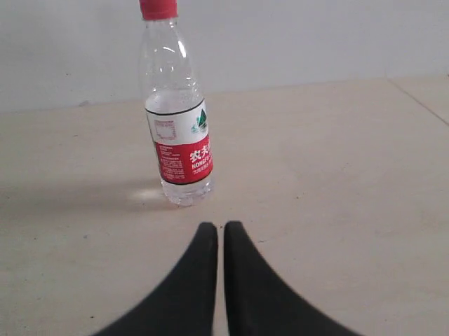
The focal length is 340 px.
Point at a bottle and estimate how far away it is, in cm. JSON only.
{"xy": [173, 99], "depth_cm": 34.4}
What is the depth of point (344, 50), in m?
0.660
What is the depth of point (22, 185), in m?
0.475
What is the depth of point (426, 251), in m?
0.340
